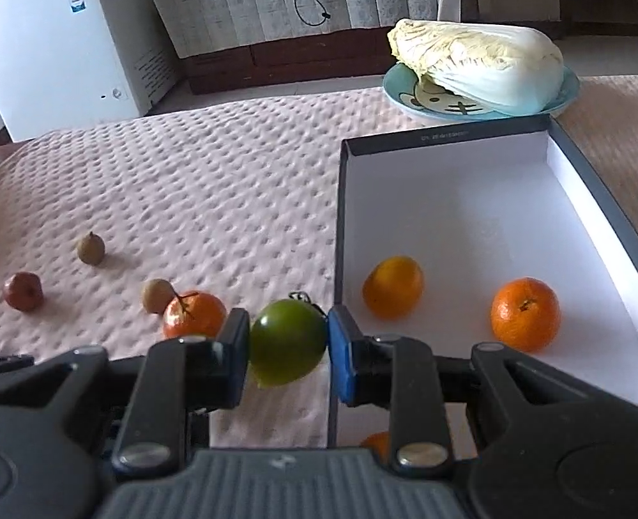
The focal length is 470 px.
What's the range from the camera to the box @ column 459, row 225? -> 32.3cm
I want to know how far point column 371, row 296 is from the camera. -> 26.4cm
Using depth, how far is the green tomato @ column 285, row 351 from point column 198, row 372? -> 4.2cm
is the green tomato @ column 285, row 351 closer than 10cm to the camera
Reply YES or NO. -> NO
